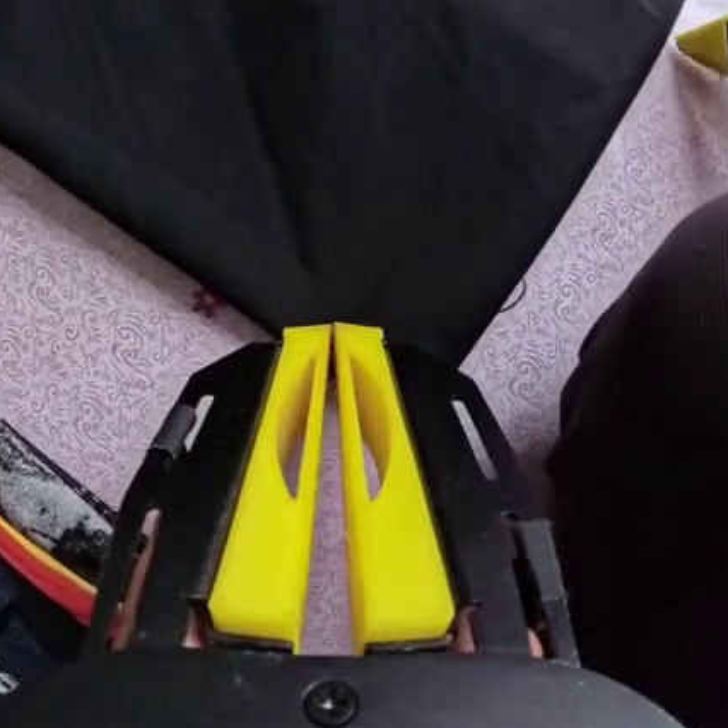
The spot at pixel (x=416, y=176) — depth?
Roughly 19 cm
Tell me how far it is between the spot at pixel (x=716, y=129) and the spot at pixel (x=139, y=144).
Roughly 31 cm
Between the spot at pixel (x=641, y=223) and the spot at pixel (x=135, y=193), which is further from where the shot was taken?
The spot at pixel (x=641, y=223)
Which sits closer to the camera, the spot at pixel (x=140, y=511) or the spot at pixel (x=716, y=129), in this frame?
The spot at pixel (x=140, y=511)
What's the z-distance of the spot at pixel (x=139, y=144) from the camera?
Roughly 18 cm
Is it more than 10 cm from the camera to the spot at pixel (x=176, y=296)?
Yes
